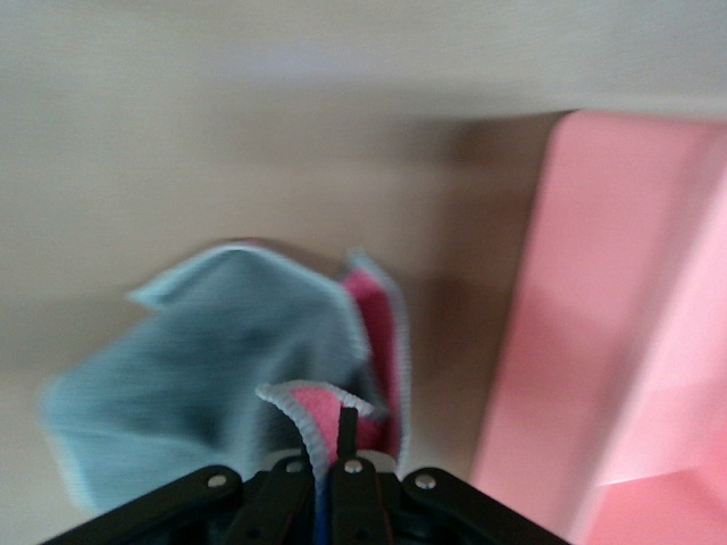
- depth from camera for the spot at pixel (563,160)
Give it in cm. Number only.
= 20.6
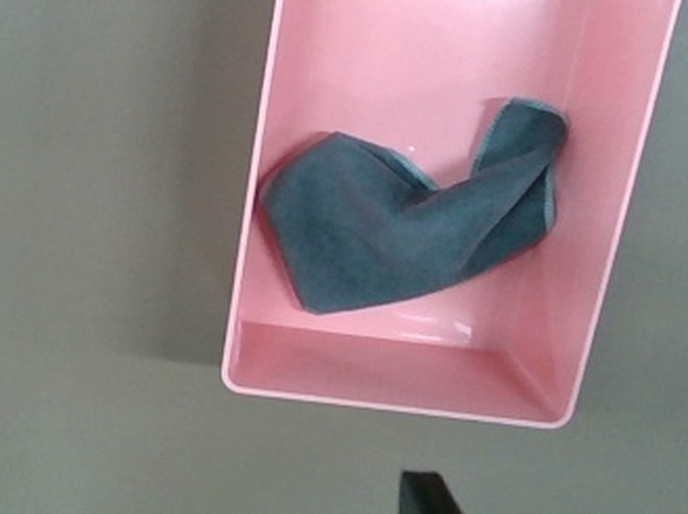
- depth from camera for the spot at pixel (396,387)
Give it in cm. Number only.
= 58.6
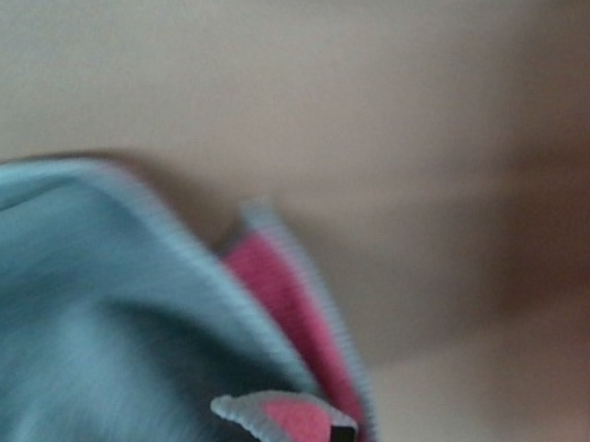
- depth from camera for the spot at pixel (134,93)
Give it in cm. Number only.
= 19.9
